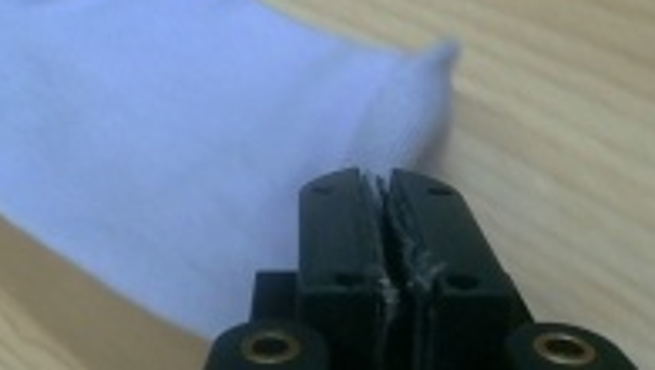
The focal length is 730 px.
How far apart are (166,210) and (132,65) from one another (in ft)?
0.136

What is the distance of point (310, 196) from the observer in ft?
0.318

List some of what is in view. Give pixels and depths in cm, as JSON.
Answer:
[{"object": "flat sock", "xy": [95, 85], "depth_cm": 16.6}]

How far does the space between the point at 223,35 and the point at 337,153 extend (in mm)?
45

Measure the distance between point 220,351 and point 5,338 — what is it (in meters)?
0.088

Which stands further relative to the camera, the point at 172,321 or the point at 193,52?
the point at 193,52

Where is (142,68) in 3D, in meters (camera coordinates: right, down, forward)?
(-0.043, -0.027, 0.168)

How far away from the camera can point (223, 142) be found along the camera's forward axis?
156 mm

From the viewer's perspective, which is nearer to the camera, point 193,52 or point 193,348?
point 193,348

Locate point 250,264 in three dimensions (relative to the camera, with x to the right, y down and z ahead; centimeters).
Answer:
(-1.4, 1.4, 13.2)

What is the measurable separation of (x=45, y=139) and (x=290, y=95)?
0.055m

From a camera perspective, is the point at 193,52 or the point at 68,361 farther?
the point at 193,52

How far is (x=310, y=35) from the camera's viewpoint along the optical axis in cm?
17.1

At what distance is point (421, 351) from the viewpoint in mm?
78

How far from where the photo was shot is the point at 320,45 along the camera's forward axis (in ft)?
0.556

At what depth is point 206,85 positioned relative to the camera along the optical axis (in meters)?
0.165

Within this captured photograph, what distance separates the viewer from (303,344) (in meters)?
0.071

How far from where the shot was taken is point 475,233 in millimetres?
87
